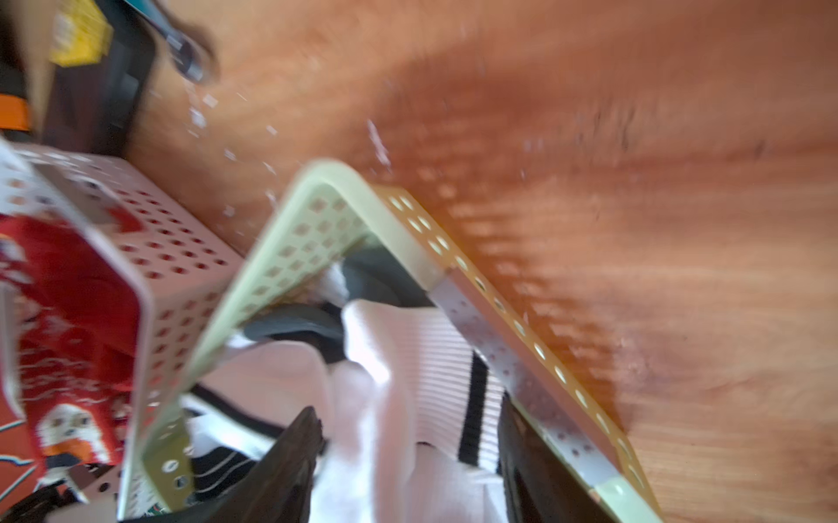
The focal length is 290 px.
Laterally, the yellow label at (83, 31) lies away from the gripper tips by 28.1 cm left.
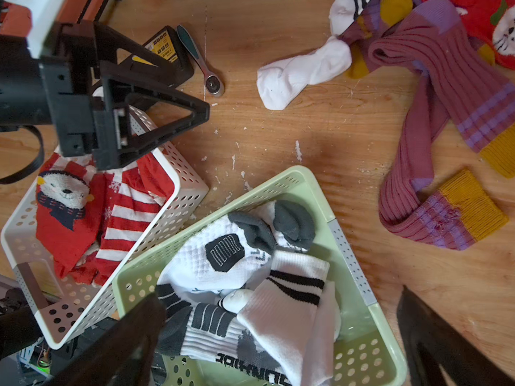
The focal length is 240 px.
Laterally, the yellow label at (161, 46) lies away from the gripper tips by 20.3 cm left.
